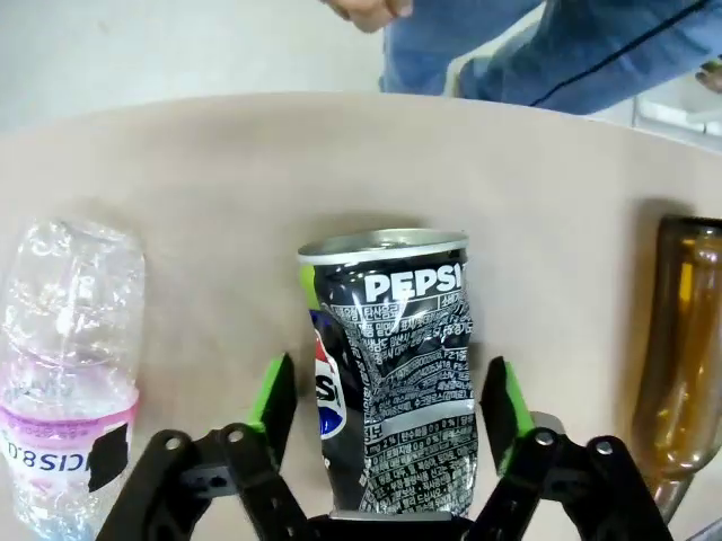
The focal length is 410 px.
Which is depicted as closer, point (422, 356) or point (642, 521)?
point (642, 521)

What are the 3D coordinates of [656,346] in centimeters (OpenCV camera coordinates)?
(13.0, 3.1, 14.6)

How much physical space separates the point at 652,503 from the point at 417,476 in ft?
0.24

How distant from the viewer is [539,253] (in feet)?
0.50

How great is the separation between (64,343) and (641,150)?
242mm

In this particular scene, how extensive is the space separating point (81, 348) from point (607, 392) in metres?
0.22

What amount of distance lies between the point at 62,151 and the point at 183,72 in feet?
2.84

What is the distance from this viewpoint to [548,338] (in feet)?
0.52

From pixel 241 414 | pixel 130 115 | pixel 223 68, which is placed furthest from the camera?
pixel 223 68

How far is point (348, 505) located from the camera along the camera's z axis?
12.5 centimetres

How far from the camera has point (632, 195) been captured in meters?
0.15

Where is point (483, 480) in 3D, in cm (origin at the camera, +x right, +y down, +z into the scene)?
(5.7, 9.6, 17.0)

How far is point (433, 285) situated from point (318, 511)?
123 mm

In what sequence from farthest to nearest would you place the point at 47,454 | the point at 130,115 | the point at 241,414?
the point at 241,414
the point at 130,115
the point at 47,454

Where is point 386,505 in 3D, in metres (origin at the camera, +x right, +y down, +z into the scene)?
(0.008, 0.074, 0.119)

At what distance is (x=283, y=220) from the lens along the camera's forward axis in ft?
0.47

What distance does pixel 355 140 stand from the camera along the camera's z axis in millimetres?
140

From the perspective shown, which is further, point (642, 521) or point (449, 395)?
point (449, 395)

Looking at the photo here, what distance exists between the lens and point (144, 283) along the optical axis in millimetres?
143

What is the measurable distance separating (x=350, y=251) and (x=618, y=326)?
0.13 m

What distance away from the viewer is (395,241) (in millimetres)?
117

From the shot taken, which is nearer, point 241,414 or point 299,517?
point 299,517

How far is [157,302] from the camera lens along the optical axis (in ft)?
0.47
